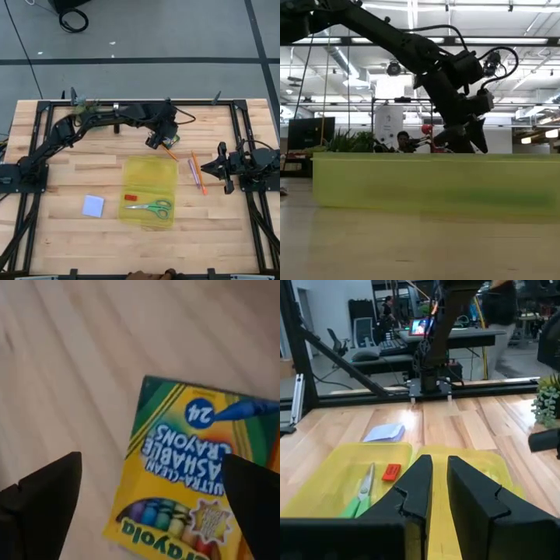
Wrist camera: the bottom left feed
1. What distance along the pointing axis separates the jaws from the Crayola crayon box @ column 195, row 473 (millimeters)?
6
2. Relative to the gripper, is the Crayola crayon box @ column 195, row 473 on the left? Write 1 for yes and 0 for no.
0
